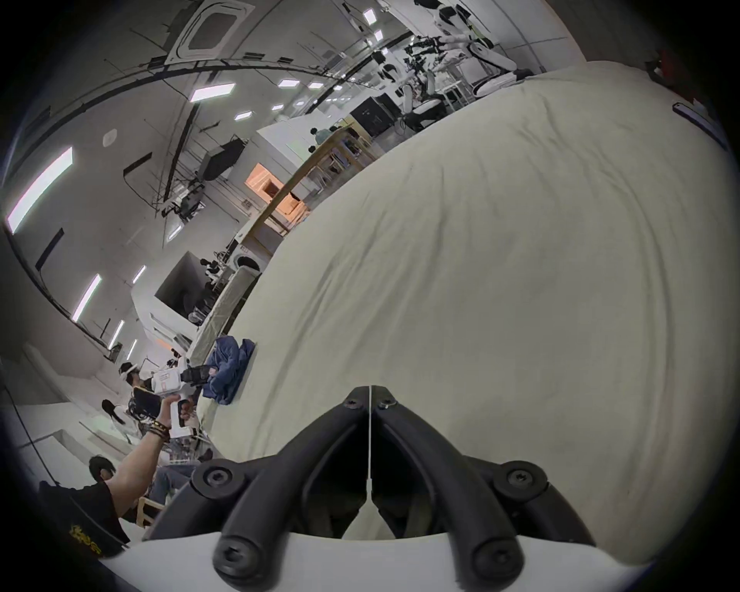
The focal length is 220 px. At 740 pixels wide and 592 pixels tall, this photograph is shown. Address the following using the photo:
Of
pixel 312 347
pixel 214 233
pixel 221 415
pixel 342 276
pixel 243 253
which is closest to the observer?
pixel 312 347

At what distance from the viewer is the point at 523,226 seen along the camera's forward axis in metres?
0.157

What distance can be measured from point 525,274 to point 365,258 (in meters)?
0.228

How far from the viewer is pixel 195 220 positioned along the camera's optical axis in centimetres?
573.5

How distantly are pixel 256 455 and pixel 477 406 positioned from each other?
0.288 meters

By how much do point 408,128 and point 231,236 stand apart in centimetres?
665.8

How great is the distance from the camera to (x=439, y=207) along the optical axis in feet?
0.882

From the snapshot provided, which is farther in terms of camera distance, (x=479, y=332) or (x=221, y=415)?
(x=221, y=415)

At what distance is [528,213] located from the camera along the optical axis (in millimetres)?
160

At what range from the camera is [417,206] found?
1.025 ft

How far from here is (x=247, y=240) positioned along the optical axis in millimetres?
2327

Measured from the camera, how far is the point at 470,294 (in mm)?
163

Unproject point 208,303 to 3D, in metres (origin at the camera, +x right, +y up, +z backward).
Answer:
(-5.183, -0.249, -5.792)

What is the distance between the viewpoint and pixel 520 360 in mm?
108

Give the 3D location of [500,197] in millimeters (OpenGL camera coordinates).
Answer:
(144, 109, -198)

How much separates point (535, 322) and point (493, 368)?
0.134ft

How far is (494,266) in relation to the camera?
160 mm

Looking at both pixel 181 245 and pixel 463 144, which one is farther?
pixel 181 245

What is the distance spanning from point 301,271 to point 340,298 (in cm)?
27.7

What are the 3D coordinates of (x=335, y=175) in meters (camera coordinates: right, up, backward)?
(-1.056, 3.664, -5.978)

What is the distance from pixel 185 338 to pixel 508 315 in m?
7.582

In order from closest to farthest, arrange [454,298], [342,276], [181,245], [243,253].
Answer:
1. [454,298]
2. [342,276]
3. [243,253]
4. [181,245]

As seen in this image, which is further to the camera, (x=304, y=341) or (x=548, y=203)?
(x=304, y=341)
